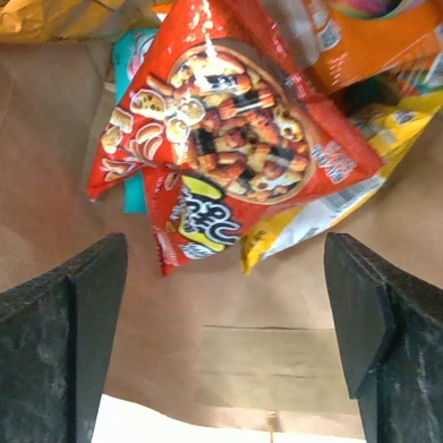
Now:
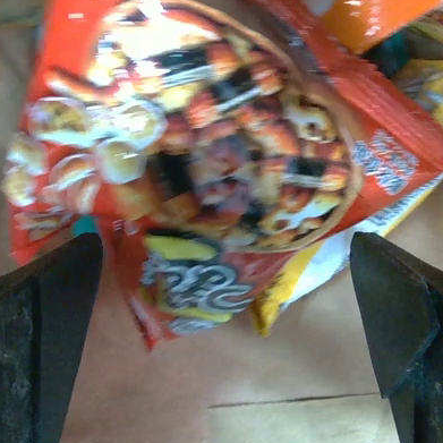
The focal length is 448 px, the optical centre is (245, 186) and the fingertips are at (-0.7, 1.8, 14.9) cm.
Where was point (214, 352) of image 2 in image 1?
[211, 284]
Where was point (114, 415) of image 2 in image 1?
[139, 316]
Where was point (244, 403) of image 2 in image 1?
[227, 327]
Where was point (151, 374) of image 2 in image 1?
[164, 292]
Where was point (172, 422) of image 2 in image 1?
[175, 330]
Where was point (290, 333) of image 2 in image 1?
[266, 279]
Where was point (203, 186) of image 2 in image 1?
[220, 152]
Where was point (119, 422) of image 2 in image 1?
[138, 323]
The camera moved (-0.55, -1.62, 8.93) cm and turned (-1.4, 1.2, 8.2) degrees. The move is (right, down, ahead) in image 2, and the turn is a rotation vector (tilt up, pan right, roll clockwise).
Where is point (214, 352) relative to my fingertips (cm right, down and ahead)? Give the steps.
Match in image 1: (211, 284)
Lens distortion: small
Without the rotation = (211, 284) rotated by (1.4, -1.2, -8.2) degrees = (215, 277)
Shift in y = 277 - 352 = -75 px
Pixels from centre = 277 - 186 = 91 px
Depth = (focal length * move down - pixels from centre * move ahead) / shift = (448 * (-1.62) - 91 * 8.93) / (-75) = (-725.76 - 812.63) / (-75) = -1538.39 / (-75) = 20.5 cm
Right of the camera = (x - centre x) * depth / focal length = (214 - 245) * 20.5 / 448 = -1.4 cm
Down from the camera = (y - centre y) * depth / focal length = (352 - 186) * 20.5 / 448 = 7.6 cm
From the fingertips = (right, down, depth) - fingertips = (-1.4, 7.6, 20.5) - (-0.7, 1.8, 14.9) = (-0.7, 5.8, 5.6) cm
Between the fingers? no
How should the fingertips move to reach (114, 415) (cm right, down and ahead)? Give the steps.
Match in image 1: (139, 316)
Lens distortion: small
Without the rotation = (139, 316) rotated by (1.4, -1.2, -8.2) degrees = (149, 319)
Shift in y = 319 - 415 = -96 px
Pixels from centre = 319 - 186 = 133 px
Depth = (focal length * move down - pixels from centre * move ahead) / shift = (448 * (-1.62) - 133 * 8.93) / (-96) = (-725.76 - 1187.69) / (-96) = -1913.45 / (-96) = 19.9 cm
Right of the camera = (x - centre x) * depth / focal length = (114 - 245) * 19.9 / 448 = -5.8 cm
Down from the camera = (y - centre y) * depth / focal length = (415 - 186) * 19.9 / 448 = 10.2 cm
From the fingertips = (right, down, depth) - fingertips = (-5.8, 10.2, 19.9) - (-0.7, 1.8, 14.9) = (-5.1, 8.4, 5.0) cm
Between the fingers? no
